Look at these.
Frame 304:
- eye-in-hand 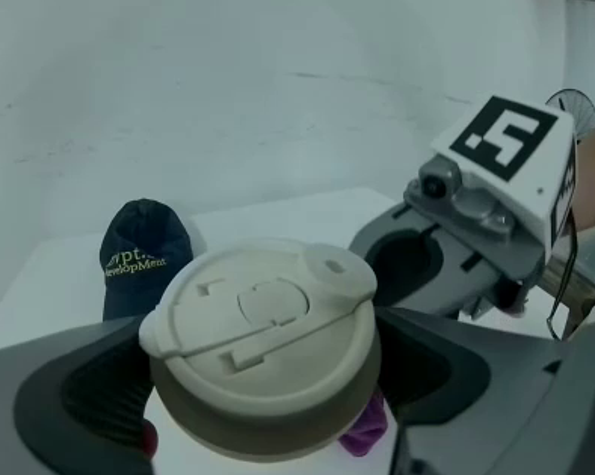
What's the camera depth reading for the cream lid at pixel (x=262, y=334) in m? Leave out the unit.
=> 0.077
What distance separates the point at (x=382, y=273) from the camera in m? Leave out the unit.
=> 0.166
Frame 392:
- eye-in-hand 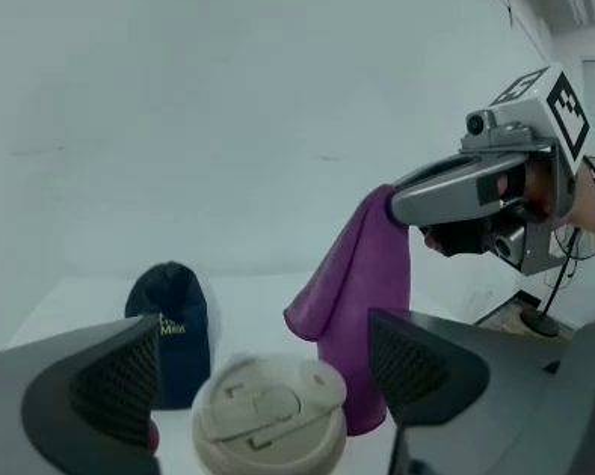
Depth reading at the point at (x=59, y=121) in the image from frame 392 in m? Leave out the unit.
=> 0.299
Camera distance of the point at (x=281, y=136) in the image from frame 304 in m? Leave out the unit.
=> 0.528
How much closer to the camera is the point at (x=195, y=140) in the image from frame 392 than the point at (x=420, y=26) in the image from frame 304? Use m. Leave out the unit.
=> 0.097
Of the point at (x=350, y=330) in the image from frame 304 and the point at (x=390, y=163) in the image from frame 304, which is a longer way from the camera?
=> point at (x=390, y=163) in the image from frame 304
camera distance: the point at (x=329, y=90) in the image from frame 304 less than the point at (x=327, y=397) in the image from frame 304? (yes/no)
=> No.
